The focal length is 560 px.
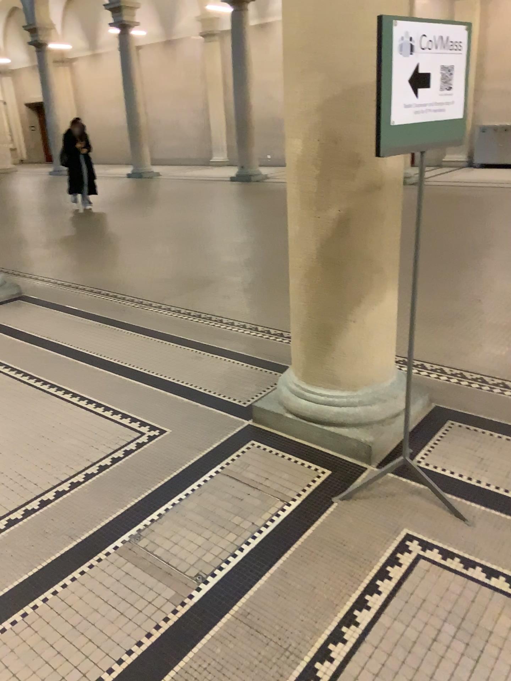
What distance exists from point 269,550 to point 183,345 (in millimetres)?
2209

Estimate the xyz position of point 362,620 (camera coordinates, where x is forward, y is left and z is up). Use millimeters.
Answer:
(1841, -351, -936)

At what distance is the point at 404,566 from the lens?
80.5 inches

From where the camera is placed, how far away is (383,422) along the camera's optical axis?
279 cm

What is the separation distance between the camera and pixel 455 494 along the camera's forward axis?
93.5 inches

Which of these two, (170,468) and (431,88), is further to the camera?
(170,468)

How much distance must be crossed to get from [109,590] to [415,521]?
1.20m

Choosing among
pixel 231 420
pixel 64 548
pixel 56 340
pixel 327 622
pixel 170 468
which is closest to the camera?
pixel 327 622

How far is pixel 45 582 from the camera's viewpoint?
2.06 m

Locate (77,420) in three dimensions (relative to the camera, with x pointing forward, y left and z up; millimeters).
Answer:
(3219, 1011, -498)

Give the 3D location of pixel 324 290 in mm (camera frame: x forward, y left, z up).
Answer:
(2639, -329, 202)

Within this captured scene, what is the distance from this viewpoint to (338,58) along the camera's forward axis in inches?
89.6

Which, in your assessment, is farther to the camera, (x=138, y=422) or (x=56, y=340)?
(x=56, y=340)

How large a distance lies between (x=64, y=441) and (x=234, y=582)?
140cm

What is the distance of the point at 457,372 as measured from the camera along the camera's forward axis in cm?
352

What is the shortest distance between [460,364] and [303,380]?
1312mm

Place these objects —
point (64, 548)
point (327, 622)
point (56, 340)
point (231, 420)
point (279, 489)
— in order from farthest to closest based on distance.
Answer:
point (56, 340)
point (231, 420)
point (279, 489)
point (64, 548)
point (327, 622)

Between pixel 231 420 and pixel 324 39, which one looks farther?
pixel 231 420

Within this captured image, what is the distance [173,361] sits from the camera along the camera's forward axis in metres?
3.90

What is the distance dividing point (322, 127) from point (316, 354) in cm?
105

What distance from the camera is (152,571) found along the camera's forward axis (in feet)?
6.86

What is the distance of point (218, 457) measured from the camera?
9.11 ft

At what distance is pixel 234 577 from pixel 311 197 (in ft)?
5.22
